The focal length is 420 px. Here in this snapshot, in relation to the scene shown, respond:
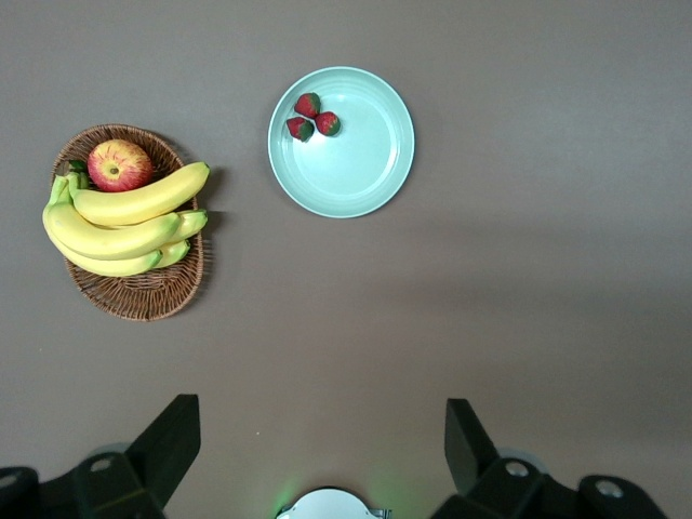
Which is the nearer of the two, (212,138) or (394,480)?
(212,138)

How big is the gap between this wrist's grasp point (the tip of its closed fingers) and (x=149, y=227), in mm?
450

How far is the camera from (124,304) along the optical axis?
0.625 metres

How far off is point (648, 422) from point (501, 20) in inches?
26.19

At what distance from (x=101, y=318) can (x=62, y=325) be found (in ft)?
0.216

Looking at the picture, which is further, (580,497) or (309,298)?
(309,298)

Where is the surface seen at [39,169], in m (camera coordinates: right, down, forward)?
(-0.449, -0.138, 0.602)

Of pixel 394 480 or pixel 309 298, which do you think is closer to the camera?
pixel 309 298

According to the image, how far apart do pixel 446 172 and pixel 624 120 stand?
255 millimetres

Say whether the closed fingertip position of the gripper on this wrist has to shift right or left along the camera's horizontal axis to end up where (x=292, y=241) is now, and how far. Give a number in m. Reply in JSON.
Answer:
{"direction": "left", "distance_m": 0.074}

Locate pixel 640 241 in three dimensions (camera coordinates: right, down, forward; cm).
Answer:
(43.1, -3.3, 61.5)

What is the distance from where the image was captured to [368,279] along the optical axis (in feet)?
2.081

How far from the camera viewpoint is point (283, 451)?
0.704 meters

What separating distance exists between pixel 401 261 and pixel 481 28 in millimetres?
332

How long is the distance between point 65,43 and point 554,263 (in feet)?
2.476

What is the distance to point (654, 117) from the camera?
575 mm

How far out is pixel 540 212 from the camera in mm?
607

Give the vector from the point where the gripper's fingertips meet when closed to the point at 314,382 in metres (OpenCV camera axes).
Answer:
(-0.047, 0.128, 0.510)

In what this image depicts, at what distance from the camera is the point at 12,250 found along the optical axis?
2.067 feet

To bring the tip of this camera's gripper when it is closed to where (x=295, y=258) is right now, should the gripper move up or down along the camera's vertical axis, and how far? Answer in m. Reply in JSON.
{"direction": "up", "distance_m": 0.070}

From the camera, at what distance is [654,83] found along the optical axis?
56.5 centimetres

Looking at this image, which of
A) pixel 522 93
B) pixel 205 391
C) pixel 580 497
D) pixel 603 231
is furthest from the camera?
pixel 205 391

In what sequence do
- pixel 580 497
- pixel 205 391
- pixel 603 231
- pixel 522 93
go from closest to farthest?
pixel 580 497 → pixel 522 93 → pixel 603 231 → pixel 205 391

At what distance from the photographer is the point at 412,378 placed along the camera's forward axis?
0.671 metres

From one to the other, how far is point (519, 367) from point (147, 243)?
575 mm

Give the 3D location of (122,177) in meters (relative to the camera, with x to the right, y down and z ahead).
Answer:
(-0.290, -0.110, 0.533)

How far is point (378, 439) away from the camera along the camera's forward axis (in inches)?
27.44
